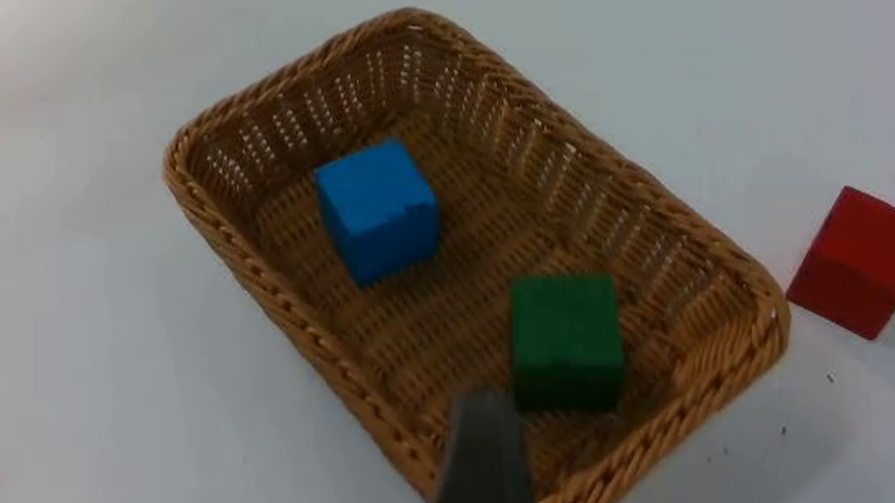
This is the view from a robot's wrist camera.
### Estimate how far from the lens the blue cube near [379, 207] is.
513 millimetres

### For the blue cube near [379, 207], is its width over 20 millimetres? Reply YES or NO.
YES

### For the green cube near [568, 355], is its width over 21 millimetres? Reply YES or NO.
YES

